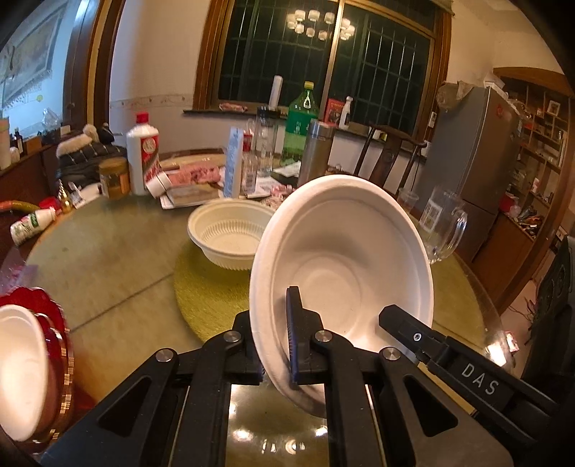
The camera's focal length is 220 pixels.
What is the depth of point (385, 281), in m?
0.147
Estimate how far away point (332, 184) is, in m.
0.110
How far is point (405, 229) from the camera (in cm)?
13.4
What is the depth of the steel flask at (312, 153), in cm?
53.3
